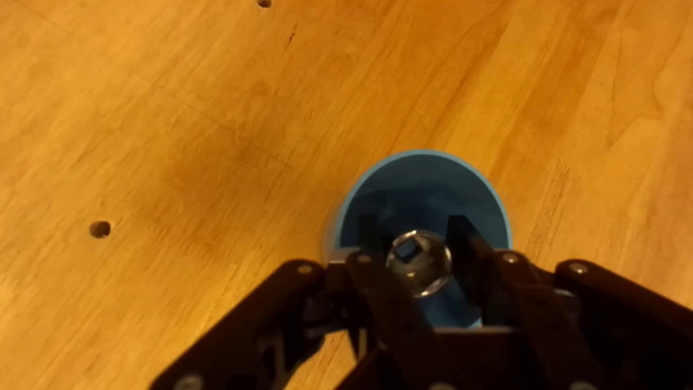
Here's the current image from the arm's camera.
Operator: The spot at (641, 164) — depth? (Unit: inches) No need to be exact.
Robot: Roughly 11 in.
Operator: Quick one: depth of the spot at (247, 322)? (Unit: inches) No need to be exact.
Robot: Roughly 4 in.
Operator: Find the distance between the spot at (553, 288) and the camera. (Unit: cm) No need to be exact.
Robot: That's 11 cm.
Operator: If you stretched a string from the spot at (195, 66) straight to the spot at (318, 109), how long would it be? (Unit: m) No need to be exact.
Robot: I get 0.07 m.
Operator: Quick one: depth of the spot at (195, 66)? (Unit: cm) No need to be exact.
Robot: 22 cm.
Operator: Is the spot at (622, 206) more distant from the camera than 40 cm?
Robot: Nope.
